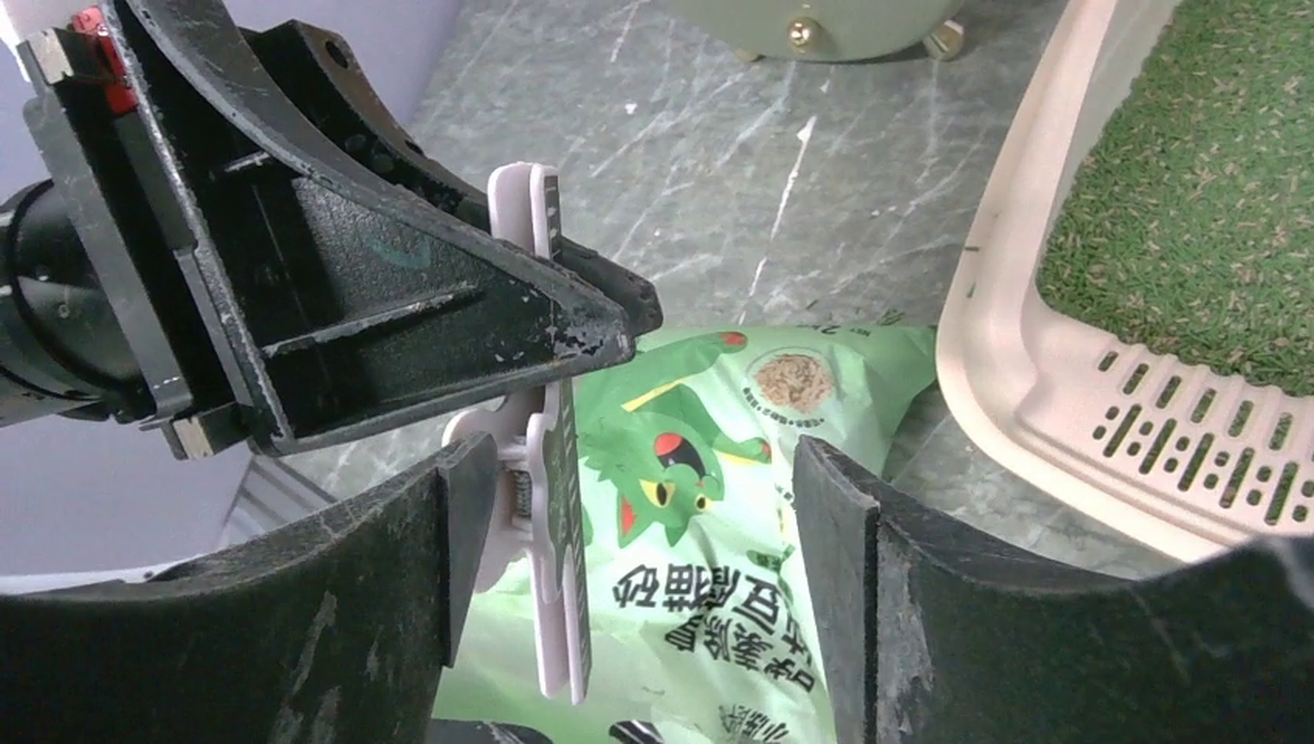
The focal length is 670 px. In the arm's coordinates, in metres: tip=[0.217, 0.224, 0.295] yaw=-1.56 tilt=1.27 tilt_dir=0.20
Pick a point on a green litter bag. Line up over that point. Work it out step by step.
Green litter bag: at (696, 417)
Going straight down, the gripper lands at: (920, 552)
Offset right in the picture ≈ -0.091 m
Offset up in the picture ≈ 0.068 m
Picture right, in the arm's axes = (cos(yaw), sin(yaw)) = (cos(-1.56), sin(-1.56)) = (0.011, -1.000)
Picture up, in the arm's axes = (-sin(yaw), cos(yaw)) = (1.000, 0.011)
Move = offset right × picture right + offset up × picture up = -0.091 × (0.011, -1.000) + 0.068 × (1.000, 0.011) = (0.067, 0.092) m
New position = tip + move = (0.217, 0.224) + (0.067, 0.092) = (0.284, 0.316) m
Distance to move = √(0.067² + 0.092²) = 0.114 m
Lined up before moving (within 0.02 m)? 0.114 ≥ 0.02, so no
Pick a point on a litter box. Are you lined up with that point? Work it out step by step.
Litter box: at (1170, 448)
Going straight down, the gripper lands at: (920, 552)
Offset right in the picture ≈ 0.116 m
Offset up in the picture ≈ 0.027 m
Picture right, in the arm's axes = (cos(yaw), sin(yaw)) = (cos(-1.56), sin(-1.56)) = (0.011, -1.000)
Picture up, in the arm's axes = (-sin(yaw), cos(yaw)) = (1.000, 0.011)
Move = offset right × picture right + offset up × picture up = 0.116 × (0.011, -1.000) + 0.027 × (1.000, 0.011) = (0.028, -0.116) m
New position = tip + move = (0.217, 0.224) + (0.028, -0.116) = (0.245, 0.108) m
Distance to move = √(0.028² + (-0.116)²) = 0.119 m
Lined up (within 0.02 m)? 0.119 ≥ 0.02, so no
